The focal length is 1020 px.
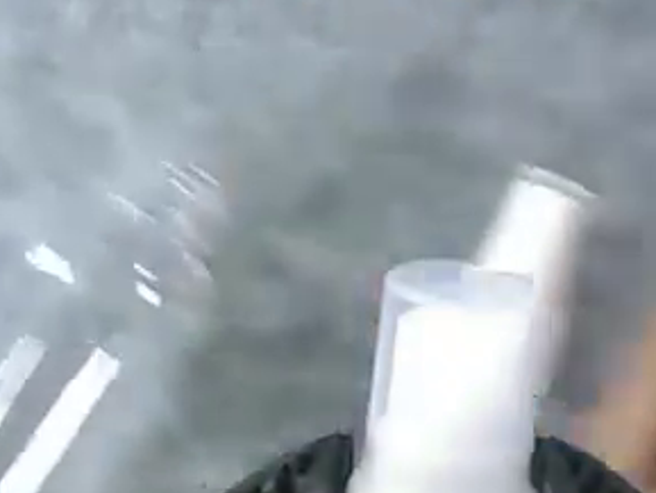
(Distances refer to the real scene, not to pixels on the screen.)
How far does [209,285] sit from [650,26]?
0.114 meters

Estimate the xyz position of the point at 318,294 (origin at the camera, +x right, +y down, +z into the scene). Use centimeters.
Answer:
(-0.2, 1.1, 23.4)

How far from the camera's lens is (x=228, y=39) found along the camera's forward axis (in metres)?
0.241

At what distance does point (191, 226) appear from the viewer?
241 millimetres

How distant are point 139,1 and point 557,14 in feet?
0.310

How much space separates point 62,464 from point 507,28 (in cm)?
14.2

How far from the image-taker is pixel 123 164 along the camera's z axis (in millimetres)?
245

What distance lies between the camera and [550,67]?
0.225m

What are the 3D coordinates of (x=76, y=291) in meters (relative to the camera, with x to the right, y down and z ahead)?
(-0.057, 0.011, 0.246)

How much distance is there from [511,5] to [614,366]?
0.084m

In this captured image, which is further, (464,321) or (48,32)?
(48,32)

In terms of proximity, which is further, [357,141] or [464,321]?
[357,141]

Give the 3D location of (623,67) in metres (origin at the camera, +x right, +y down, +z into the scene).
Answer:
(0.065, -0.040, 0.222)

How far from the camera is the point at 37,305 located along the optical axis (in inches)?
9.77

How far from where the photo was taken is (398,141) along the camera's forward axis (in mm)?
232

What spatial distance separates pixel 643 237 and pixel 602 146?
2.2cm

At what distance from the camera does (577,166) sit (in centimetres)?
22.2

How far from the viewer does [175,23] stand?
0.243 meters

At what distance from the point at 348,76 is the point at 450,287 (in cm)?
11.7

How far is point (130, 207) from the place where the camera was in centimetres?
24.4

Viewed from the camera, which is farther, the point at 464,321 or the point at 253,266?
the point at 253,266
